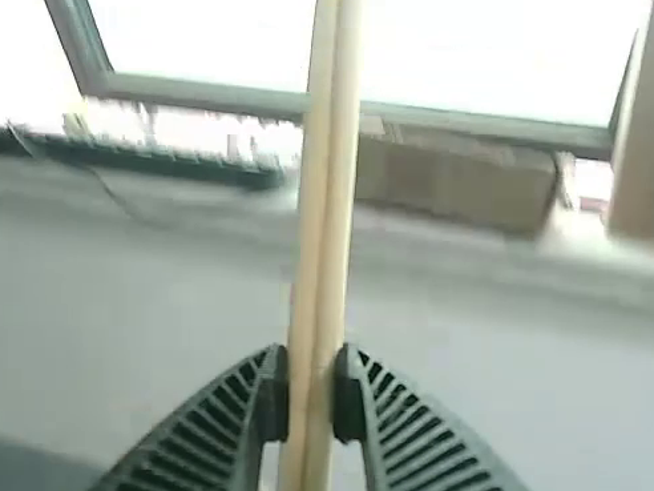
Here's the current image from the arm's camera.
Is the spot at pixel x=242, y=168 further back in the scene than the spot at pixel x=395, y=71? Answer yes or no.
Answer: No
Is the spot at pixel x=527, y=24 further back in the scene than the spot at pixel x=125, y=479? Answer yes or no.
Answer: Yes
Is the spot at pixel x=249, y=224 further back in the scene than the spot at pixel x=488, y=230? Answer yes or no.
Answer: Yes
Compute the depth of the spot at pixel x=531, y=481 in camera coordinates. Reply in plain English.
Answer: The z-distance from the camera to the spot at pixel x=531, y=481 is 19.0 inches.
